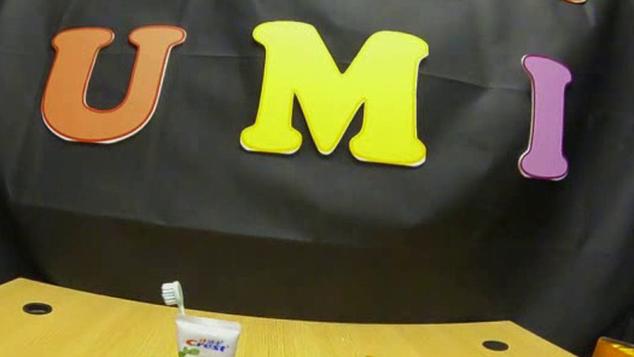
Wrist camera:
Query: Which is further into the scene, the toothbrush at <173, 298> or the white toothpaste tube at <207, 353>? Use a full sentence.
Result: Of the two, the toothbrush at <173, 298> and the white toothpaste tube at <207, 353>, the farther is the toothbrush.
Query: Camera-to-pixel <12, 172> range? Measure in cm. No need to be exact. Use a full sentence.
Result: The estimated depth of pixel <12, 172> from the camera is 58 centimeters.
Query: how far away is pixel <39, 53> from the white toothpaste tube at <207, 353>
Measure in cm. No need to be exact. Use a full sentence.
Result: The distance separating the white toothpaste tube at <207, 353> and pixel <39, 53> is roughly 78 centimeters.
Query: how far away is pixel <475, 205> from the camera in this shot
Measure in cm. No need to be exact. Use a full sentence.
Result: From the lens, pixel <475, 205> is about 70 centimeters away.
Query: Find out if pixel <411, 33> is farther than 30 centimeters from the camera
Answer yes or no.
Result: yes
